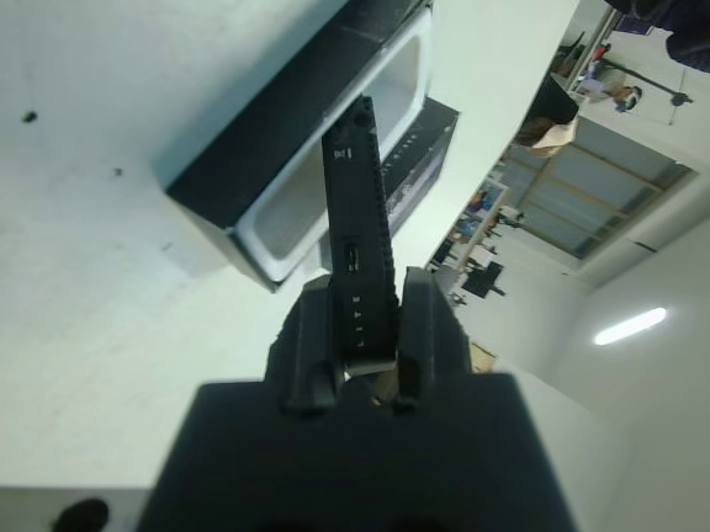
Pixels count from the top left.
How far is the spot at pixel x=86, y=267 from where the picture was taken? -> Roughly 9.1 cm from the viewpoint.
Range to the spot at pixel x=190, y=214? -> That's 10.1 cm.
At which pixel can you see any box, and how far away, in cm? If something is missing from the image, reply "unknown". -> x=282, y=219, 13.1 cm
